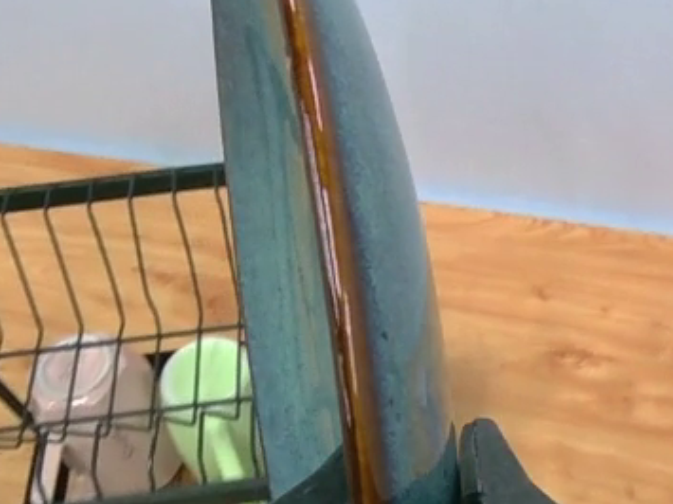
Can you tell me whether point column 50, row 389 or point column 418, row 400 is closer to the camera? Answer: It looks like point column 418, row 400 is nearer.
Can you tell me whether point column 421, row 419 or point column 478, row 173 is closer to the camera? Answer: It looks like point column 421, row 419 is nearer.
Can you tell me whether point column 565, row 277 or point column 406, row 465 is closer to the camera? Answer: It looks like point column 406, row 465 is nearer.
